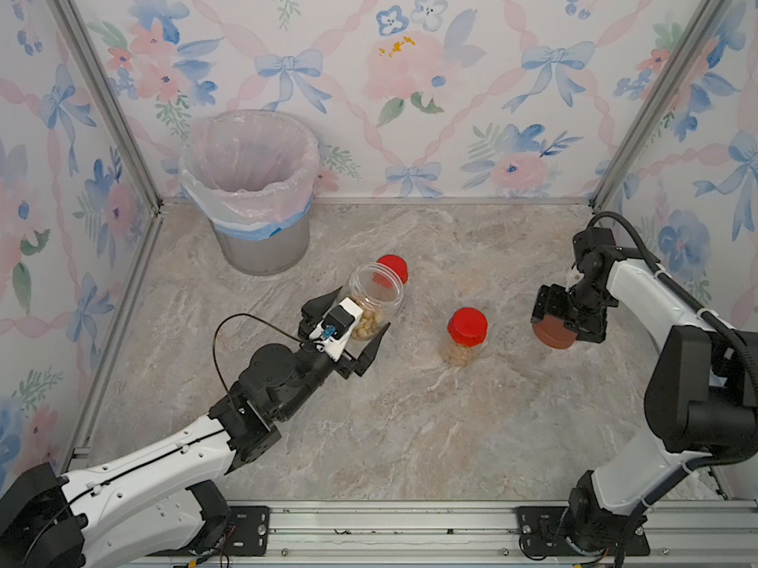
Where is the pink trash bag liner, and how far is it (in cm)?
(252, 174), 106.9 cm
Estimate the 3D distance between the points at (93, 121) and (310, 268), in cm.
56.5
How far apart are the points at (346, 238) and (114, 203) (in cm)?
55.3
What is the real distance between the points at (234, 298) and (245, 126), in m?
0.382
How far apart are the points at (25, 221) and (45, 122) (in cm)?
19.2
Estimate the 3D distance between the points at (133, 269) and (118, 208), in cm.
15.7
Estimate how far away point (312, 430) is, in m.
0.863
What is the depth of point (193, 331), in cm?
99.9
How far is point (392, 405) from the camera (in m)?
0.892
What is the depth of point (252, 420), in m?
0.605
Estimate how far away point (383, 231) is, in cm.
117.2
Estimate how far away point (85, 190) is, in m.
0.964
